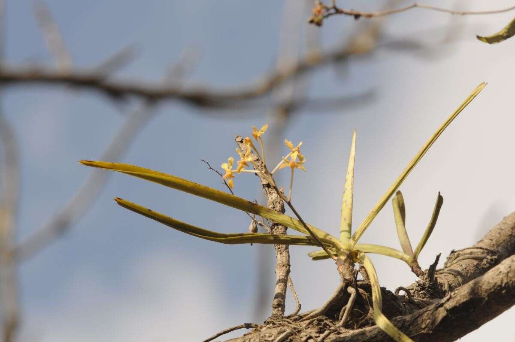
Query: What size is the yellow orchid flower at (228, 171) along its longest edge?
a: 8.1 cm b: 17.3 cm c: 3.8 cm d: 1.8 cm
Result: d
Query: Does the orchid flower cluster at (247, 158) measure less than 2 cm from side to side?
a: No b: Yes
Result: a
Query: The aerial root at (328, 303) — depth?
a: 47.0 cm b: 100.3 cm c: 22.1 cm
Result: a
Query: What's the depth of the strap-shaped leaf at (211, 195) in this frame?
a: 26.0 cm b: 86.1 cm c: 47.3 cm
Result: c
